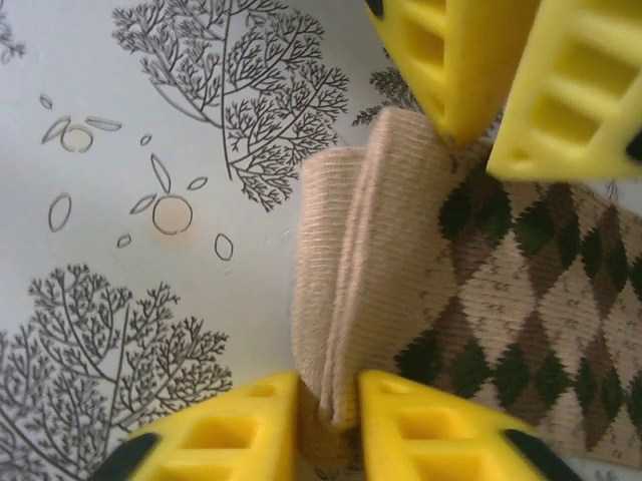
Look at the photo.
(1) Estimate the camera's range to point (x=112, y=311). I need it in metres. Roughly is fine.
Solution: Looks like 0.08 m.
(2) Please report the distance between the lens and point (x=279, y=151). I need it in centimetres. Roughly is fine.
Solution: 10 cm.
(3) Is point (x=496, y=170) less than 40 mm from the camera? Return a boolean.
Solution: False
